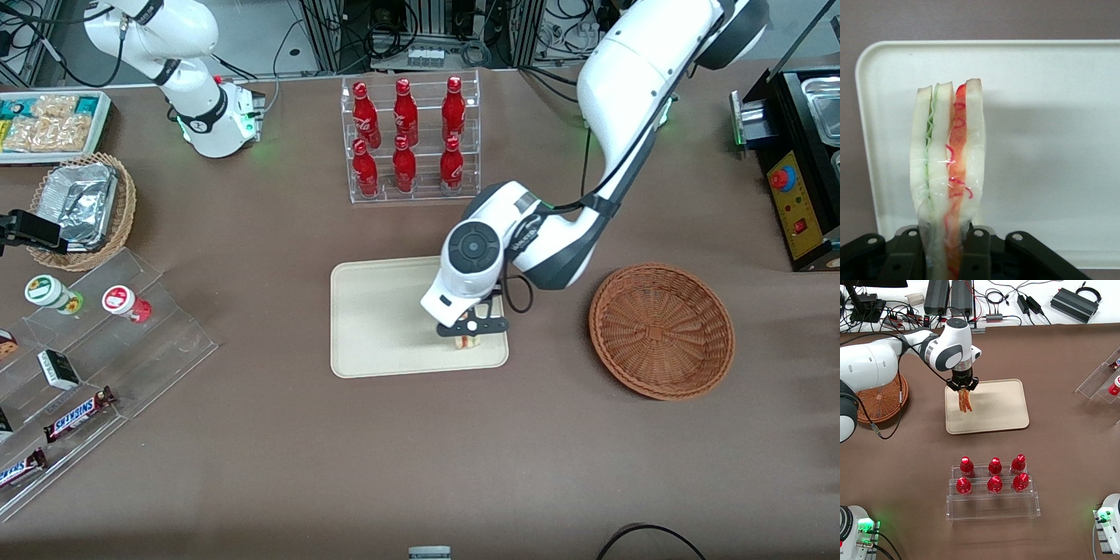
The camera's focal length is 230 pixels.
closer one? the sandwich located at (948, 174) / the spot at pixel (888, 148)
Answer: The sandwich located at (948, 174)
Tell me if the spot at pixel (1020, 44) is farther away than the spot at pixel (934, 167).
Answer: Yes
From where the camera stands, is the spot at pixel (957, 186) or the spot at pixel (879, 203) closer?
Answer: The spot at pixel (957, 186)
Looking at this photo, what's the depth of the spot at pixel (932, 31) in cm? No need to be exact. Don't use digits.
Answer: Twenty-two centimetres
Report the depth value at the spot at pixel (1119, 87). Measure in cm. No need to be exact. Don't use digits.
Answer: Twenty-four centimetres
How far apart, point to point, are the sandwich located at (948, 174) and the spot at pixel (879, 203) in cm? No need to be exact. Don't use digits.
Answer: Seventeen centimetres
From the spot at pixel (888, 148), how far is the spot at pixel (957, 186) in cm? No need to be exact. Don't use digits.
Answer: Fifteen centimetres
